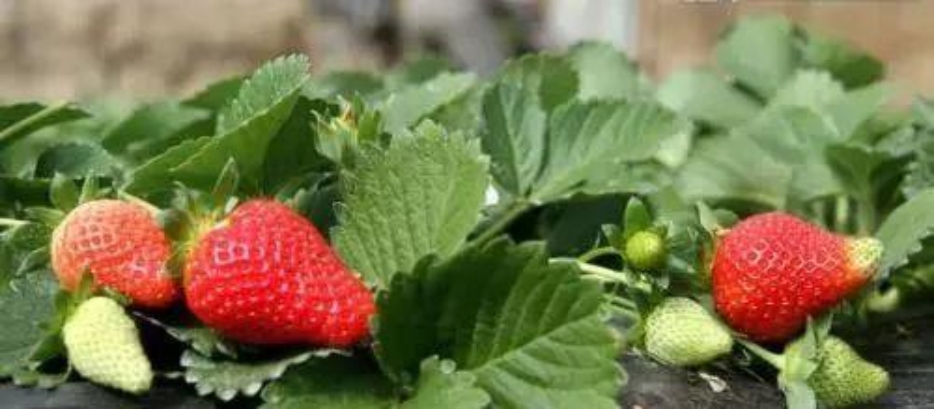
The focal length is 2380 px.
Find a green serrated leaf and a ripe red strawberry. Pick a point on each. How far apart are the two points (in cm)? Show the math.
Green serrated leaf: pixel (410, 202), depth ≈ 62.1 cm
Ripe red strawberry: pixel (275, 281), depth ≈ 59.5 cm
Difference in the image plane ≈ 3.8 cm
Depth difference = 62.1 − 59.5 = 2.6 cm
Straight-line distance = √(difference in the image plane² + depth difference²) = √(3.8² + 2.6²) = 4.6 cm
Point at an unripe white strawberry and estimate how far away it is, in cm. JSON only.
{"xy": [107, 346], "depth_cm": 58.7}
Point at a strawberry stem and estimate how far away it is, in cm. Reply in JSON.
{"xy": [608, 273], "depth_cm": 65.1}
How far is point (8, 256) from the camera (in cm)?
63.9
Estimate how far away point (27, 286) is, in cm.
61.8
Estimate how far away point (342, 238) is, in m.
0.626
